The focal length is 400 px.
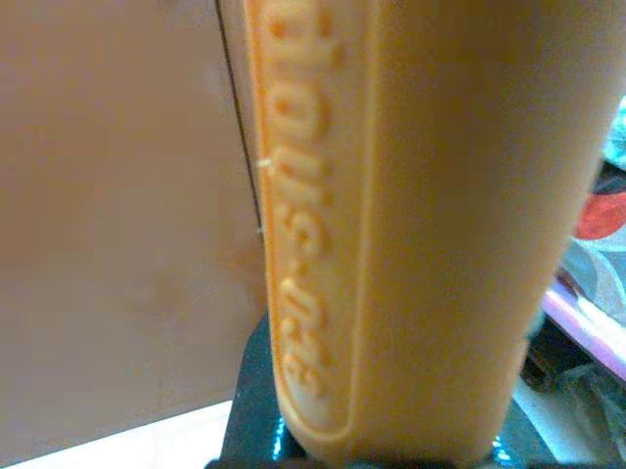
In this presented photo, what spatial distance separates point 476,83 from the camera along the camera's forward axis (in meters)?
0.038

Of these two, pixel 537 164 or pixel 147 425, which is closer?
pixel 537 164

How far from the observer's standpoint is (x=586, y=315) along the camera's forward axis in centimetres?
62.4

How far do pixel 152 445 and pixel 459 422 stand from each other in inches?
37.44

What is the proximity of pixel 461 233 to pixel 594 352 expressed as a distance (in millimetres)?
709

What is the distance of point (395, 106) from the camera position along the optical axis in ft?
0.133

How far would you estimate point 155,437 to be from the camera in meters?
0.841

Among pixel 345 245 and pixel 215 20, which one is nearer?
pixel 345 245

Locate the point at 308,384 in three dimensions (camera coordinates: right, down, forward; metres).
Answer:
(-0.001, 0.024, 0.064)

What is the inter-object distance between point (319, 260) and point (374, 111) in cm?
2.1

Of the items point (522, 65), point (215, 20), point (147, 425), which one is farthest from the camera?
point (147, 425)

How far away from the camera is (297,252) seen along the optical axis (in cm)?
5.5

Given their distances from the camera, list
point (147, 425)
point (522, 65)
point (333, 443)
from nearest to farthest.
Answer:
point (522, 65)
point (333, 443)
point (147, 425)

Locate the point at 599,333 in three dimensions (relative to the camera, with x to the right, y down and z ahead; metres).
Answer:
(0.429, 0.151, 0.598)

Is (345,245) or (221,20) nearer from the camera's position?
(345,245)

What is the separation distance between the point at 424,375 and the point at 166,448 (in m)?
0.941

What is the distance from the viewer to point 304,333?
0.198 ft

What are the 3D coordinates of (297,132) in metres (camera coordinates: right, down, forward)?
(-0.002, -0.012, 0.048)

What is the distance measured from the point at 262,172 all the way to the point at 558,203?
1.47 inches

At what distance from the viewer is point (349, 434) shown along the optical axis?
0.200 feet

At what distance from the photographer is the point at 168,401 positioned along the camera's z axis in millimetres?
940

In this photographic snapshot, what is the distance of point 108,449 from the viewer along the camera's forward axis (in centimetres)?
82.8

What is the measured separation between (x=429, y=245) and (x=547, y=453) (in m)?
0.043
